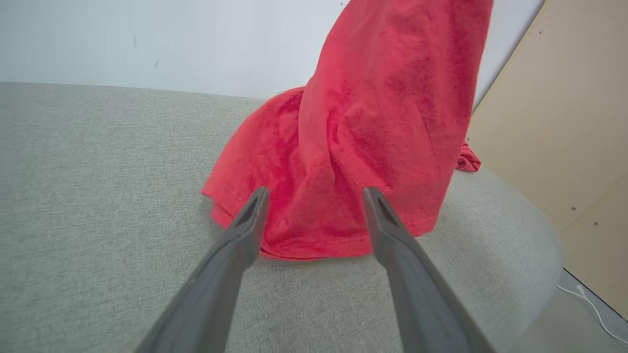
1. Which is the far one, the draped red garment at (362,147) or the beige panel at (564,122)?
beige panel
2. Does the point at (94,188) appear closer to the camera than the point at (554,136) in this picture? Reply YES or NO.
YES
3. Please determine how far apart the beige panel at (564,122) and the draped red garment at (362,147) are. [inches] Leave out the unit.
40.4
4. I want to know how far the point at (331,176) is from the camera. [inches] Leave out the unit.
7.0
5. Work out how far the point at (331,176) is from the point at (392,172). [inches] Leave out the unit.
1.9
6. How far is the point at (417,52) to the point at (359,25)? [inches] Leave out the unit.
2.0
